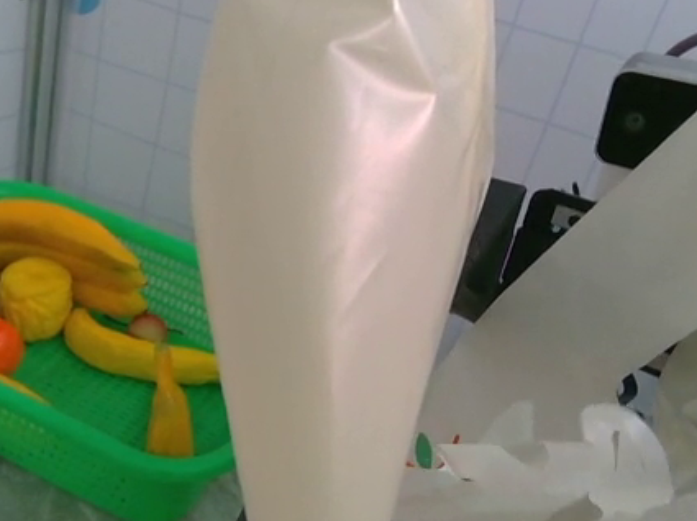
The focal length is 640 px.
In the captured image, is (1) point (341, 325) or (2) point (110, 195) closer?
(1) point (341, 325)

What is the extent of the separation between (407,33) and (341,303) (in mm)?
34

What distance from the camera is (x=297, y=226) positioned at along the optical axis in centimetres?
7.2

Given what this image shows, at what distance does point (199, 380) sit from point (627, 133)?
0.422 meters

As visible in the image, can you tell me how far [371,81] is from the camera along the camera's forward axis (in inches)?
2.97

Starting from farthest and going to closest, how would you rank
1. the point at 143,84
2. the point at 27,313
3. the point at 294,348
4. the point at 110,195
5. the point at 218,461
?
the point at 110,195 > the point at 143,84 > the point at 27,313 > the point at 218,461 > the point at 294,348

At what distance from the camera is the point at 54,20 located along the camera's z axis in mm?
721

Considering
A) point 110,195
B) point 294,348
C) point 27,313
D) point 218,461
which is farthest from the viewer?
point 110,195

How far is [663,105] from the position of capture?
9.78 inches

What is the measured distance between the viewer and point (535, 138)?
690 millimetres

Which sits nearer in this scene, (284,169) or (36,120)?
(284,169)

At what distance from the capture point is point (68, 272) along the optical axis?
1.877ft

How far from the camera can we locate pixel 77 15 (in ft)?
2.413

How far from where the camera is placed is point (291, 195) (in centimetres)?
7.3

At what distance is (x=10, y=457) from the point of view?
0.440 meters

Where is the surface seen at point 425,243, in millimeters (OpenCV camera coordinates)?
(9, -2, 81)

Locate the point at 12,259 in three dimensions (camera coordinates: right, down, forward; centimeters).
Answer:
(-31.0, 0.0, 57.1)

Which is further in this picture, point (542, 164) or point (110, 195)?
point (110, 195)

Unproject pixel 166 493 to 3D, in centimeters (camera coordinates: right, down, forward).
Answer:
(-11.8, 15.1, 41.3)

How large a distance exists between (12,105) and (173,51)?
0.212 metres

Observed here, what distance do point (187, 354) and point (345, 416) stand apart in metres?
0.519

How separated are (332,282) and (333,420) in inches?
0.59

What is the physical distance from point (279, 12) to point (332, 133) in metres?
0.017
